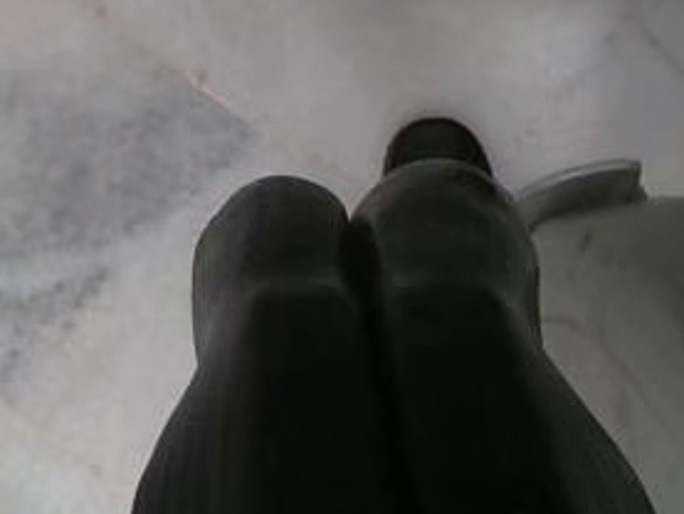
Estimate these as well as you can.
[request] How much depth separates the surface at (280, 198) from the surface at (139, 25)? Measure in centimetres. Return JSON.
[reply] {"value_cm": 51.2}
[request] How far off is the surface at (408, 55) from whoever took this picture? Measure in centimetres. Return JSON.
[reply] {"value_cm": 60.8}
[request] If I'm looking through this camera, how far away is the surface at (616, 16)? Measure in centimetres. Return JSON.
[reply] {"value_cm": 60.4}
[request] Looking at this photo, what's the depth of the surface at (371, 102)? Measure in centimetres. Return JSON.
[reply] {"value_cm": 61.3}
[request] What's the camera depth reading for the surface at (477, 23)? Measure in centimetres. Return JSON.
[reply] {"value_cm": 60.5}
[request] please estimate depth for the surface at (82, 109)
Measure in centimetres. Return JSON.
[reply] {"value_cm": 61.5}
